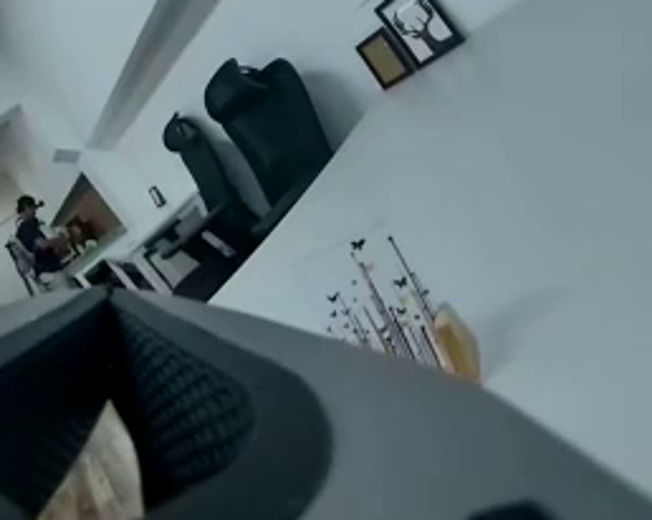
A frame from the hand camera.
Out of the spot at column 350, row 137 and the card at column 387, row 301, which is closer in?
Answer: The card at column 387, row 301.
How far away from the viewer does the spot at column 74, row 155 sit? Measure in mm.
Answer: Approximately 2290 millimeters.
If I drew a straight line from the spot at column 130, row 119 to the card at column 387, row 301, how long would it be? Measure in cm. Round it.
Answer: Approximately 208 centimeters.
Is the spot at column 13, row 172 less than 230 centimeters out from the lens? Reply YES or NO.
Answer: NO.
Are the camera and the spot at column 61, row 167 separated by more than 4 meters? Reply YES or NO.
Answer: NO.
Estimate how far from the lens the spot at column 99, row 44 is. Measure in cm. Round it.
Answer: Approximately 126 centimeters.
